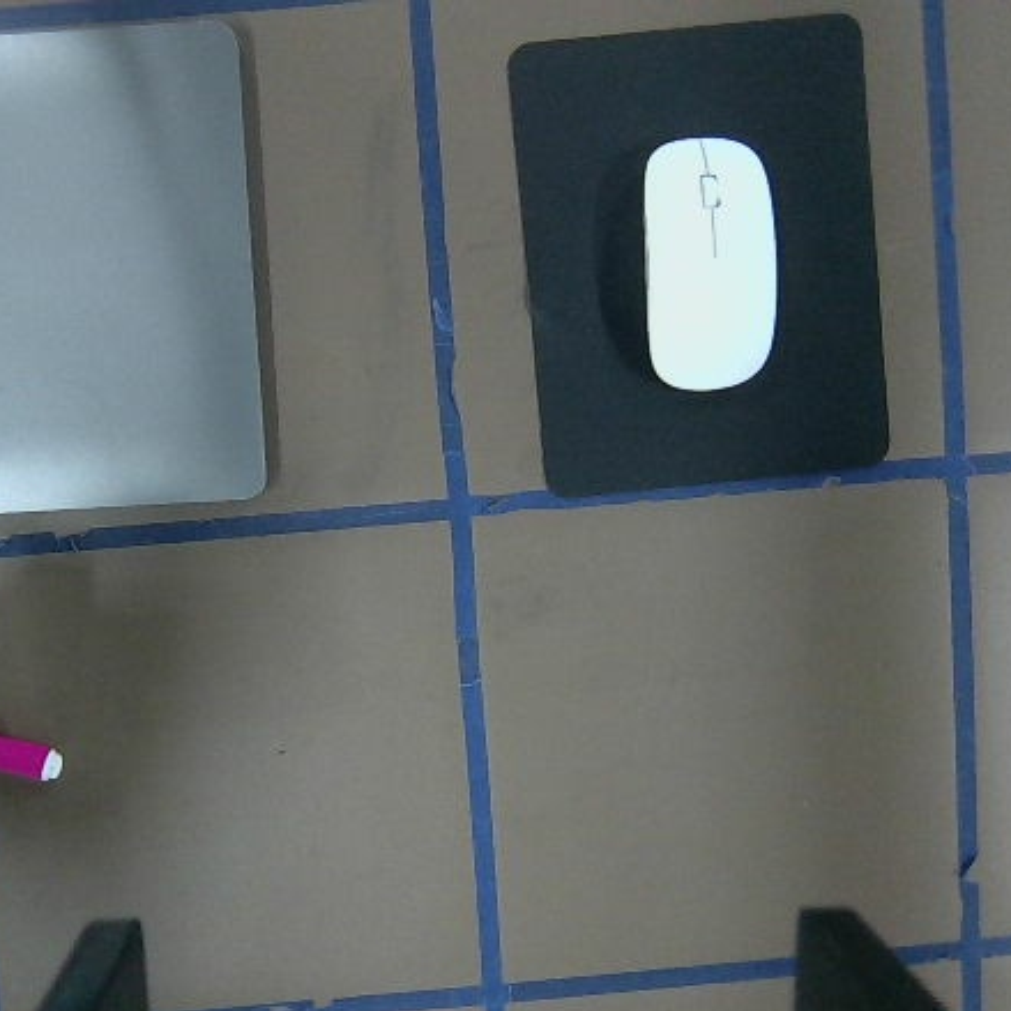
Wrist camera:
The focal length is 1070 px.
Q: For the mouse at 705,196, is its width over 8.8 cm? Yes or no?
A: No
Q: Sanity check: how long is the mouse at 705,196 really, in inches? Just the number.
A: 4.4
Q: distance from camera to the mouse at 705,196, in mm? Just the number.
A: 475
